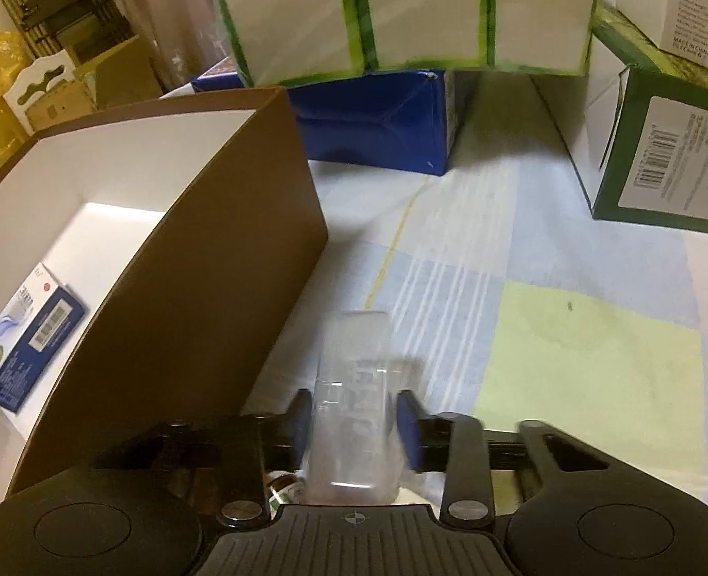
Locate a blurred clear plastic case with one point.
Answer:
(355, 388)

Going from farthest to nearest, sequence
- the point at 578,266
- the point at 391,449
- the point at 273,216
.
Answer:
the point at 578,266, the point at 273,216, the point at 391,449

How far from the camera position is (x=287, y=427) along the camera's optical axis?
0.323ft

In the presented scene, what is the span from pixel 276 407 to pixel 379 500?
109 millimetres

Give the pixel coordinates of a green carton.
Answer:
(675,170)

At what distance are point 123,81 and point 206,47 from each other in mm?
645

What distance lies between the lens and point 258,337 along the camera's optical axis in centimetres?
20.8

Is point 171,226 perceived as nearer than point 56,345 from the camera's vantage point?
Yes

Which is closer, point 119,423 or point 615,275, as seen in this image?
point 119,423

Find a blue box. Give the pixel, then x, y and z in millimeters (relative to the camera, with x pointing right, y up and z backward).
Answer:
(382, 120), at (21, 125, -269)

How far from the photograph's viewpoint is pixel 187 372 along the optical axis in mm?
155

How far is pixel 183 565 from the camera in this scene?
0.040 m

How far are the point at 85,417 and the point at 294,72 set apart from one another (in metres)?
0.231

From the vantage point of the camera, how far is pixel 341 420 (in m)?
0.121

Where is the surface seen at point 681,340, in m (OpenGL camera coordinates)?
(0.207, -0.030, -0.177)

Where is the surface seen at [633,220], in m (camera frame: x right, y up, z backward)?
(0.211, 0.054, -0.233)

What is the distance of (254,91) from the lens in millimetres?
183

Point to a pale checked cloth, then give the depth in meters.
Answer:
(535, 310), 0.210 meters

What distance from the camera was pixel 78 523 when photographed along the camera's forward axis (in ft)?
0.139

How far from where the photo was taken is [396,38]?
8.26 inches

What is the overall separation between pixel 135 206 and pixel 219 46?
1379 mm
